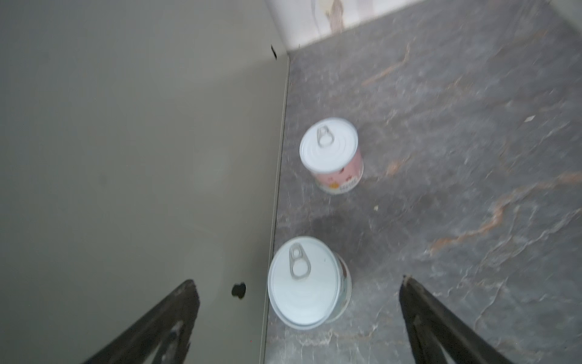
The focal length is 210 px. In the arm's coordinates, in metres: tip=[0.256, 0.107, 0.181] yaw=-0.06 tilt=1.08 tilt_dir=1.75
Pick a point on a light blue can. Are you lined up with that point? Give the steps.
Light blue can: pixel (307, 282)
Going straight down, the gripper lands at: (358, 304)
Offset right in the image ≈ -0.036 m
Offset up in the image ≈ 0.017 m
Image right, in the arm's axes = (cos(yaw), sin(yaw)) = (cos(-0.06), sin(-0.06)) = (0.998, -0.060)
Image up, in the arm's axes = (-sin(yaw), cos(yaw)) = (0.060, 0.998)
Move = offset right × image right + offset up × image up = -0.036 × (0.998, -0.060) + 0.017 × (0.060, 0.998) = (-0.035, 0.019) m
Goal = tip + move = (0.256, 0.107) + (-0.035, 0.019) = (0.221, 0.126) m
Distance to move = √((-0.035)² + 0.019²) = 0.040 m
Lined up (within 0.02 m)? 0.040 ≥ 0.02, so no
